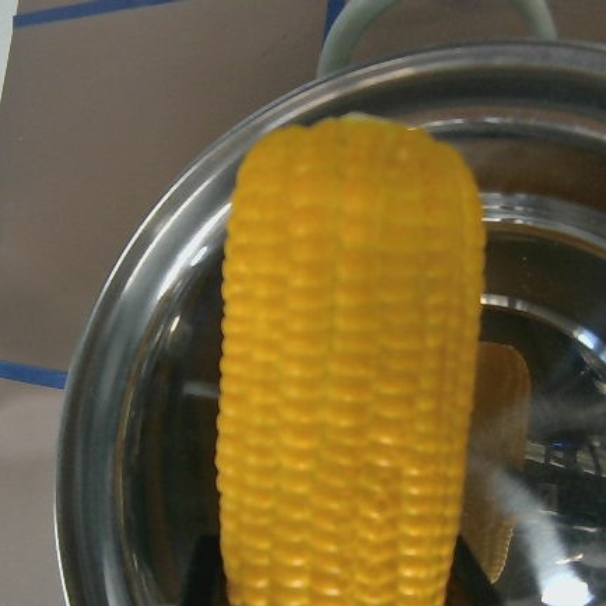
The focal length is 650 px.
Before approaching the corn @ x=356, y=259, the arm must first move 0.3 cm to the right and 7.6 cm up.
